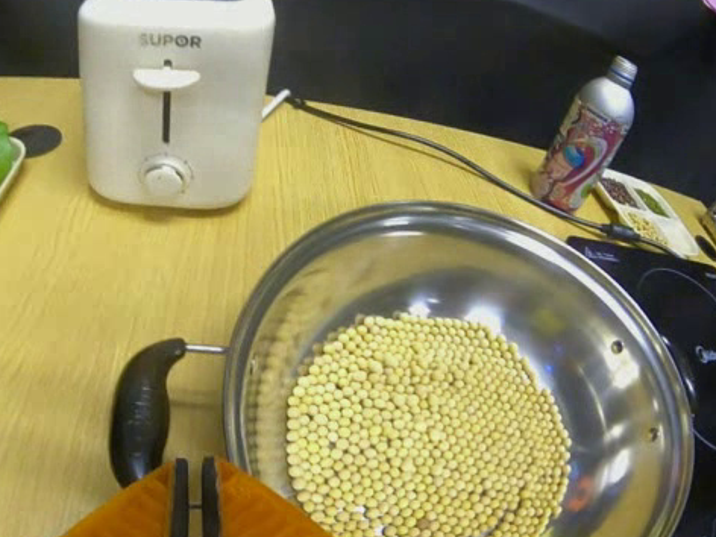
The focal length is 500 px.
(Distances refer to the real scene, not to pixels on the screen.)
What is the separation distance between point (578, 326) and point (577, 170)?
211 millimetres

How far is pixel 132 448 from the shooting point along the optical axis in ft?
0.45

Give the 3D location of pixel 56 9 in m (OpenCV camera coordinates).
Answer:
(-0.299, -0.328, 0.381)

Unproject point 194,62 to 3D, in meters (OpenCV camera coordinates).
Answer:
(-0.081, -0.127, 0.229)

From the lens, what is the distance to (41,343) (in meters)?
0.21

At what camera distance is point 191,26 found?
21.5 cm

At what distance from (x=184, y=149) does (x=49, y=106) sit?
0.716 ft

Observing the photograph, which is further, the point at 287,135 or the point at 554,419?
the point at 287,135

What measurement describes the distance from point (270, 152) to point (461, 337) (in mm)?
232

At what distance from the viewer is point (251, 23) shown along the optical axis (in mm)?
230

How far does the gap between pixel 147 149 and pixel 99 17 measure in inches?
3.77

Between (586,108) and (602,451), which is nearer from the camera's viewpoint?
(602,451)

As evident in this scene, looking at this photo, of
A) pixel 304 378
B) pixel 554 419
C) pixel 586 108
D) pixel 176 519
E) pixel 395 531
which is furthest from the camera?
pixel 586 108

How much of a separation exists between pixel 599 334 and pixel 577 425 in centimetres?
6.5

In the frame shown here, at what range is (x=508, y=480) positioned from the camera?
0.783 feet

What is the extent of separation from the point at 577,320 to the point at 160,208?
0.29m

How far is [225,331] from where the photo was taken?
0.26 meters

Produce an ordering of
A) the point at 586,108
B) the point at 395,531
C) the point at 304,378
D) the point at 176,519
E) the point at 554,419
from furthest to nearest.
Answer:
the point at 586,108 > the point at 554,419 > the point at 304,378 > the point at 395,531 > the point at 176,519

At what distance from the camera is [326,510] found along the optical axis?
196 mm

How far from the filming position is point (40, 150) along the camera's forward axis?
0.31 metres

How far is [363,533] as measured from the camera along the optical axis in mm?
195

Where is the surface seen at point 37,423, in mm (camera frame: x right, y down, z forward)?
(-145, 86, 180)
